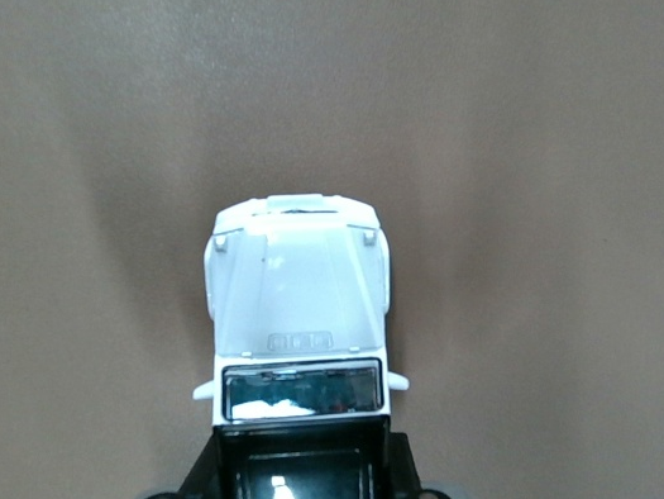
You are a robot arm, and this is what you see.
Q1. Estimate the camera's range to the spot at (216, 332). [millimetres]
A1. Estimated at 127 mm.

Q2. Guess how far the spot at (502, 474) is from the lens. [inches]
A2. That's 7.0 in.

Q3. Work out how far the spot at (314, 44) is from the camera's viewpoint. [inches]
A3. The spot at (314, 44) sits about 5.8 in away.

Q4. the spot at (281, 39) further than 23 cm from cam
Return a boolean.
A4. False

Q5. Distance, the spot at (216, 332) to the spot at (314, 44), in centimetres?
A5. The distance is about 8.8 cm.

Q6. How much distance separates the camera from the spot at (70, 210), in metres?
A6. Maybe 0.152 m.

